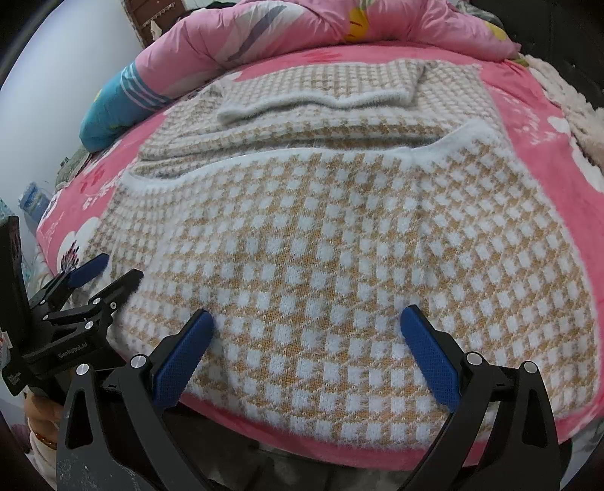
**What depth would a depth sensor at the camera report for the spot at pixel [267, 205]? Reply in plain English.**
Approximately 12.9 cm.

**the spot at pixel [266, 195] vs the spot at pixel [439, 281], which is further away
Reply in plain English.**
Probably the spot at pixel [266, 195].

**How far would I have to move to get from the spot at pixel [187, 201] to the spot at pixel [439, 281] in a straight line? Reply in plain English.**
Estimated: 17.2 cm.

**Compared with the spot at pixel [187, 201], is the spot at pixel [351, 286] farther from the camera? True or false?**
false

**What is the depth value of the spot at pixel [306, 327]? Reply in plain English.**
The depth is 9.9 cm.

